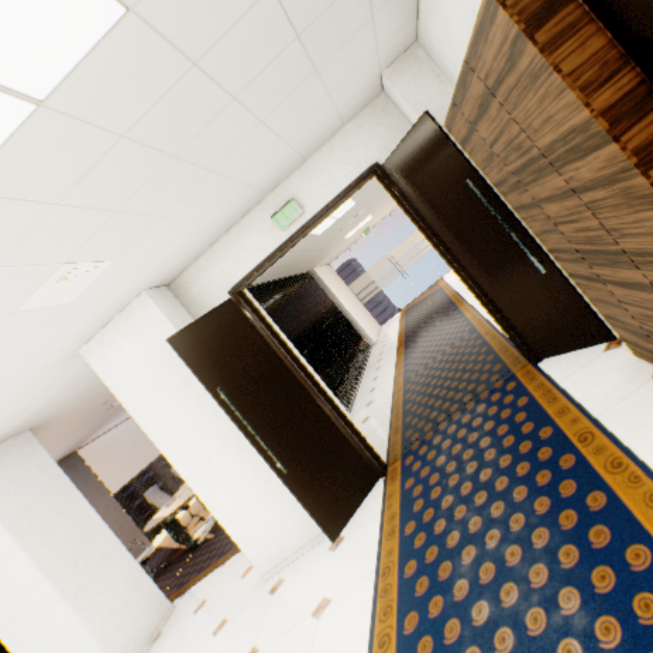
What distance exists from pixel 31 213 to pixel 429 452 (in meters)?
3.75

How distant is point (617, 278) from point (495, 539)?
1.67 metres

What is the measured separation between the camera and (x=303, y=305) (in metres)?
10.9

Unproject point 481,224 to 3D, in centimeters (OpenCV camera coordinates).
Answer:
(137, -90, 385)

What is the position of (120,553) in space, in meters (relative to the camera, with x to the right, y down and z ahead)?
(-2.60, 2.86, 6.16)

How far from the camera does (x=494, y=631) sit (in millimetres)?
2255

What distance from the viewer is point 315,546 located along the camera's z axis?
183 inches

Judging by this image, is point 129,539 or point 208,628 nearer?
point 208,628

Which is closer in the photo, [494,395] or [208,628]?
[494,395]

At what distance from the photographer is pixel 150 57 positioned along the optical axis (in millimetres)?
1856

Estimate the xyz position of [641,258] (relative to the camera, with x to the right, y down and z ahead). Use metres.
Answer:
(1.41, -0.31, 1.93)

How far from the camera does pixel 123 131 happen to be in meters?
2.17

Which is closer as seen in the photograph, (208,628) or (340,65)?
(340,65)

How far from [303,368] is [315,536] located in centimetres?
164

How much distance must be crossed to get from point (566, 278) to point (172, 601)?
6.50 metres

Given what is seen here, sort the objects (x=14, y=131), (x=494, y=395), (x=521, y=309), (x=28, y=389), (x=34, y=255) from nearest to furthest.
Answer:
(x=14, y=131) < (x=34, y=255) < (x=521, y=309) < (x=494, y=395) < (x=28, y=389)

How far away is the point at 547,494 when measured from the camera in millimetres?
2739

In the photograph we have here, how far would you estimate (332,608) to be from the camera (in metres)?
3.50

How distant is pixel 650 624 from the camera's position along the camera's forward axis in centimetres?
175

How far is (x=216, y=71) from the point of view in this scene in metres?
2.23

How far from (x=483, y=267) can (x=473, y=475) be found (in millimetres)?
1836

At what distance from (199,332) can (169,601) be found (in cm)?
401

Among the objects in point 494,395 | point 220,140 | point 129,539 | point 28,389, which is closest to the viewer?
point 220,140
